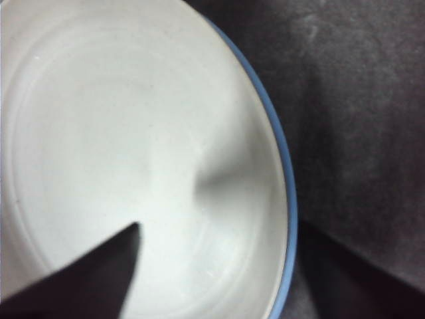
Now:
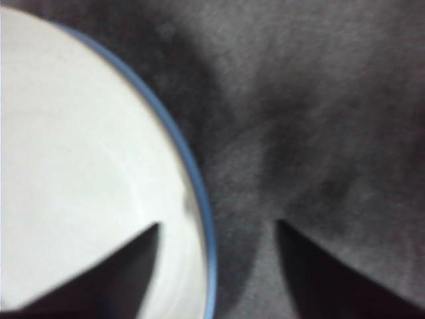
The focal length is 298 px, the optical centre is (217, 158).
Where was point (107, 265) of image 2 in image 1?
on the gripper
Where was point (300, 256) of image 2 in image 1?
on the gripper
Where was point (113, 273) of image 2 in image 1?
on the gripper
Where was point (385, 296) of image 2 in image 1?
on the gripper
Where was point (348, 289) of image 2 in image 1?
on the gripper
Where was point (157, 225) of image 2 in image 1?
on the gripper
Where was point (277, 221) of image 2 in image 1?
on the gripper
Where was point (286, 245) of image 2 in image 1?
on the gripper
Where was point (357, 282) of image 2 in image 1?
on the gripper
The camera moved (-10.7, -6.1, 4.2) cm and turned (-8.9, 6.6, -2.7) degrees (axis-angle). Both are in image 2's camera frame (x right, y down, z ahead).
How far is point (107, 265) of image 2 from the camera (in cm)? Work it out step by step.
Match in image 1: it moves with the camera, so can't triangulate
Depth ~ 8.7 cm
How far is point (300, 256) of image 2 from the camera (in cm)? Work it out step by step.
Match in image 1: it moves with the camera, so can't triangulate
Depth ~ 9.4 cm
